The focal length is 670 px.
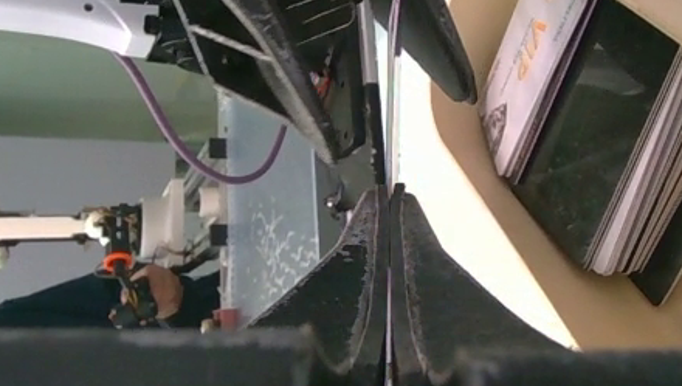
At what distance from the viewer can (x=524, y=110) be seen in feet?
0.84

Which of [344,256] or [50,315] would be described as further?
[50,315]

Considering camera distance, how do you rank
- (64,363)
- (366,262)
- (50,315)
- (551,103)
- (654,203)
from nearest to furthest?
(64,363) < (366,262) < (654,203) < (551,103) < (50,315)

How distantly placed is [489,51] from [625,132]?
0.11 m

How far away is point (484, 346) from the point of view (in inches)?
2.86

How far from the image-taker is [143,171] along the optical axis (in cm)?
224.8

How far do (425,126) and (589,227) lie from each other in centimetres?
19.1

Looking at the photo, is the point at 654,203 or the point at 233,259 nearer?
the point at 654,203

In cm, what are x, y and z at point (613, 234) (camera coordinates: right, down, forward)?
(9.0, 1.4, 21.7)

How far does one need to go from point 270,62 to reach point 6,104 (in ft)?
7.30

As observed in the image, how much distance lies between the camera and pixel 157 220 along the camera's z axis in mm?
1202

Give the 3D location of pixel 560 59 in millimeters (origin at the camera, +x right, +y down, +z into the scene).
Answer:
(79, -48, 232)

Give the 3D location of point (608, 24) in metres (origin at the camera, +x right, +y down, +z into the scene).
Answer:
(0.089, -0.056, 0.212)

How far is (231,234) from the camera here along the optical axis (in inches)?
36.24

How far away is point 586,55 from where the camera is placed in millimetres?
224

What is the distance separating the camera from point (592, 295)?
0.23 m

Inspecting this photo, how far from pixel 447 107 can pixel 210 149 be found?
2.318 feet

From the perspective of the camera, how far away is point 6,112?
2.19m

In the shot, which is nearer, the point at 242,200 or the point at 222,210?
the point at 242,200

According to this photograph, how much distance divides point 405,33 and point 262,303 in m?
0.58

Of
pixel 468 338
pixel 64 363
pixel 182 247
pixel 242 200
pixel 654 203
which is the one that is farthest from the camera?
pixel 182 247

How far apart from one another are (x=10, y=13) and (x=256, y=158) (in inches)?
16.20

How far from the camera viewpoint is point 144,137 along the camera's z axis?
94.14 inches
